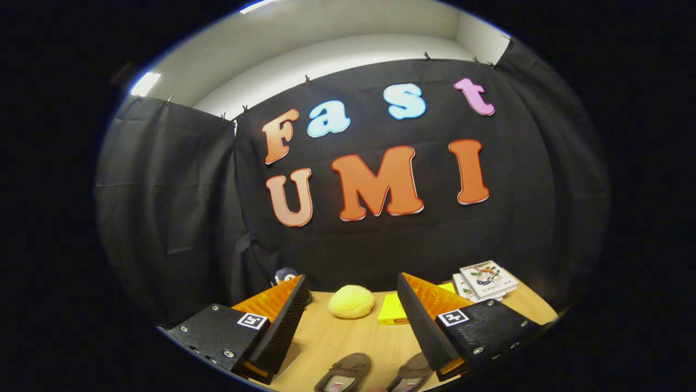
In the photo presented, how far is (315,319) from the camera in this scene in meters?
0.52

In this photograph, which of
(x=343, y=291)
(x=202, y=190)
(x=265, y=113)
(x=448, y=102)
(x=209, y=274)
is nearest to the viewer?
(x=343, y=291)

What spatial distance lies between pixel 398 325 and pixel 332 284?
50.3 cm

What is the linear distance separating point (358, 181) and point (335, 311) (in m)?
0.62

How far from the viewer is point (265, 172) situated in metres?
1.01

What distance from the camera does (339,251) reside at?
2.759 feet

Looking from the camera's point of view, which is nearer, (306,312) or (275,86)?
(306,312)

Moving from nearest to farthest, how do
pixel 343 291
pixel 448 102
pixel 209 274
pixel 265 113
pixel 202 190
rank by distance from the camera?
pixel 343 291, pixel 448 102, pixel 209 274, pixel 202 190, pixel 265 113

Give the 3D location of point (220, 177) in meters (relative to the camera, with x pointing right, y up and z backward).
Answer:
(-0.947, 0.206, -1.008)

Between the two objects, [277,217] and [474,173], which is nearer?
[474,173]

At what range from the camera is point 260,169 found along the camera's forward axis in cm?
102.9

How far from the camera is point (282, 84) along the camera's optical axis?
103.2 centimetres

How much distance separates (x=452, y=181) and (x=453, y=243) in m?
0.30

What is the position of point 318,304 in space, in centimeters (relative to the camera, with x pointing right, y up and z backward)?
(-14.8, -49.3, -63.6)

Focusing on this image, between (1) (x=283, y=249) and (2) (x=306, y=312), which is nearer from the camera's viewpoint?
(2) (x=306, y=312)

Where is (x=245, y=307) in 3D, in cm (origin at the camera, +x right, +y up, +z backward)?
(-6.9, -7.7, -7.9)

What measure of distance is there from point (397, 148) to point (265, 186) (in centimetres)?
80.3

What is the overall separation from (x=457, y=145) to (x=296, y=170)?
811mm

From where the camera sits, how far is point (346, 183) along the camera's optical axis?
81.5 centimetres

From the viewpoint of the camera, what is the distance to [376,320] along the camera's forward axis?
479 millimetres

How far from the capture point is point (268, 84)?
109.2 centimetres

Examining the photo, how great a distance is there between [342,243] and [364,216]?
0.609ft

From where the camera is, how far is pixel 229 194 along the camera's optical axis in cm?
102.9
